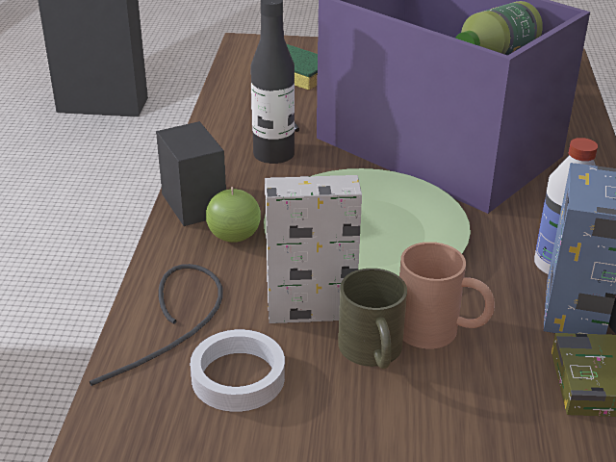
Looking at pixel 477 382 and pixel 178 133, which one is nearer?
pixel 477 382

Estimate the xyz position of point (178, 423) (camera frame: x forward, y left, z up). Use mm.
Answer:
(931, 128, -190)

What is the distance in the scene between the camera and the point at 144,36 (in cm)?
345.6

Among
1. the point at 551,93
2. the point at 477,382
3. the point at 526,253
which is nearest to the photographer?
the point at 477,382

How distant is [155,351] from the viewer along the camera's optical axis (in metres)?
1.008

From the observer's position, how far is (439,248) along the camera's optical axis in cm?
102.4

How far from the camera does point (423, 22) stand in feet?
4.646

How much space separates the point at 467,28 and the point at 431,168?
0.629 feet

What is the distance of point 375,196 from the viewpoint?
4.133 ft

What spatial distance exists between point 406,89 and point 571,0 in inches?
110.18

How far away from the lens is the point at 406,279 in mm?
988

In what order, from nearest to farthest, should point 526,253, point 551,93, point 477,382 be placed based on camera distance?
point 477,382 → point 526,253 → point 551,93

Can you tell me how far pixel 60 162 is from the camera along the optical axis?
107.00 inches

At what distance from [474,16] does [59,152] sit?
1.818m

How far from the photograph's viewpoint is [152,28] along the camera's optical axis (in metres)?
3.514

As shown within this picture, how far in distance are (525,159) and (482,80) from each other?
0.527ft

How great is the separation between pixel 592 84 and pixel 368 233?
589mm

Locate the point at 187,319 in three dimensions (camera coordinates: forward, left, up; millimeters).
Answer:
(1060, 136, -99)

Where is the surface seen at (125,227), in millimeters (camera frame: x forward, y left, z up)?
(2450, 476, 9)

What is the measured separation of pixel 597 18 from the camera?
11.886 feet

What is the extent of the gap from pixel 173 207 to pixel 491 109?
0.425 m

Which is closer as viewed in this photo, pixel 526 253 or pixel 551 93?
pixel 526 253

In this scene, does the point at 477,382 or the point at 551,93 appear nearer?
the point at 477,382
